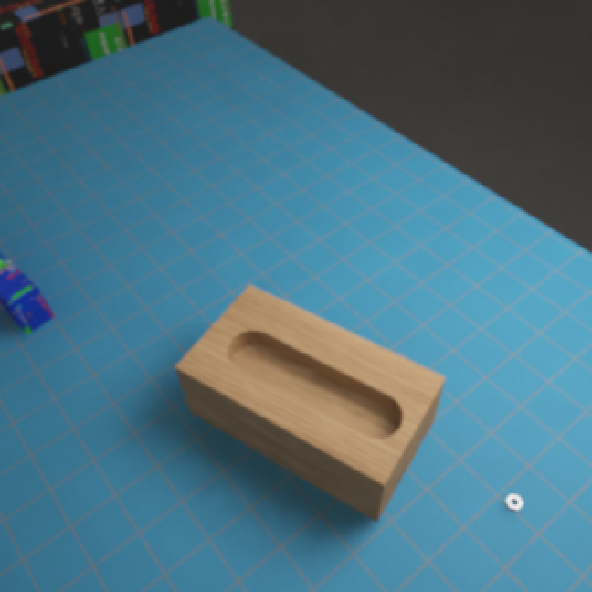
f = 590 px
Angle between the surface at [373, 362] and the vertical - 90 deg
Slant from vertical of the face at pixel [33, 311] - 0 deg
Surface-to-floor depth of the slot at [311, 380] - 0.02 m
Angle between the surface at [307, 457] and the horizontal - 90 deg
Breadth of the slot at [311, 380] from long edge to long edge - 0.04 m
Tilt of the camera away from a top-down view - 41 deg
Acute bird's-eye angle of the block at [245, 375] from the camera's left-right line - 33 deg
